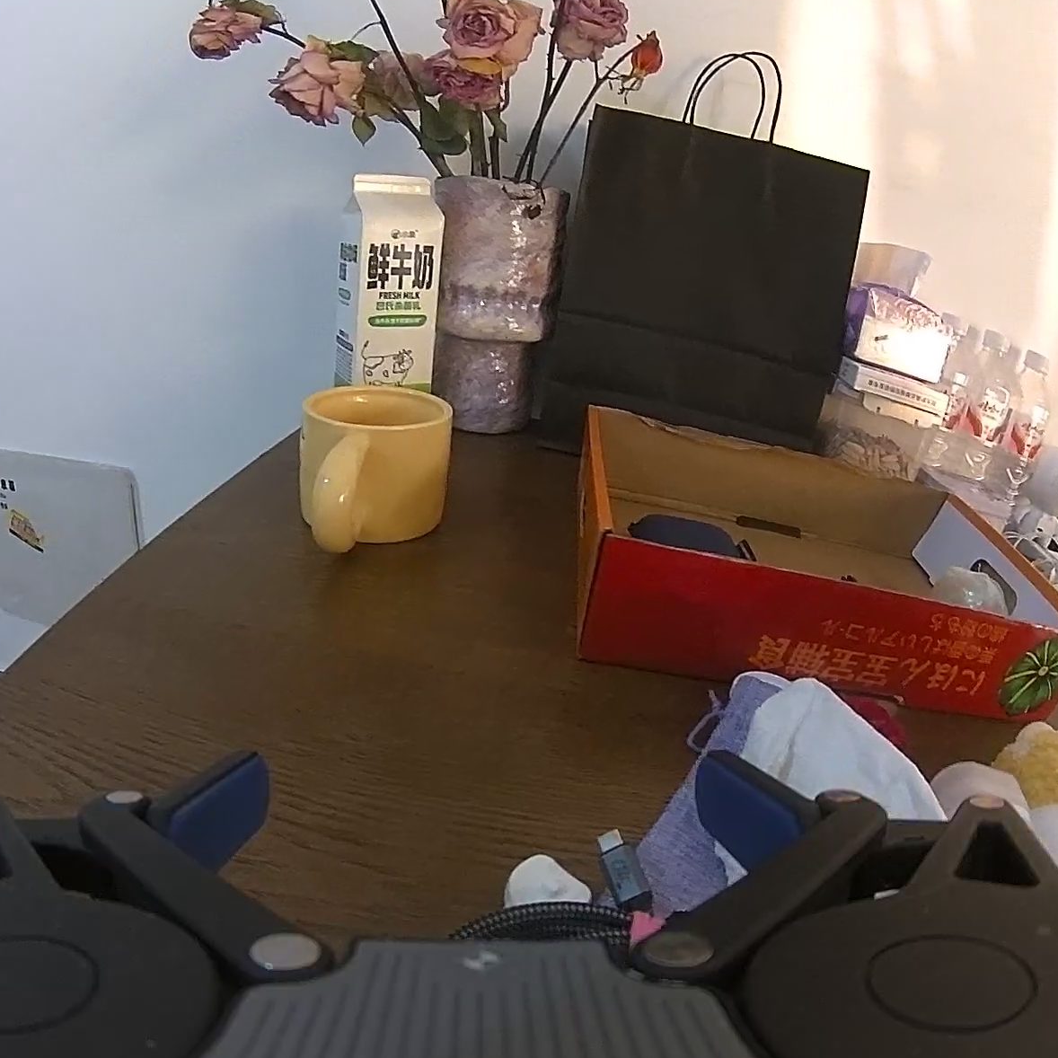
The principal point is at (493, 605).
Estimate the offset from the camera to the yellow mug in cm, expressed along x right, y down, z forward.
(-6.4, -8.4, 37.3)
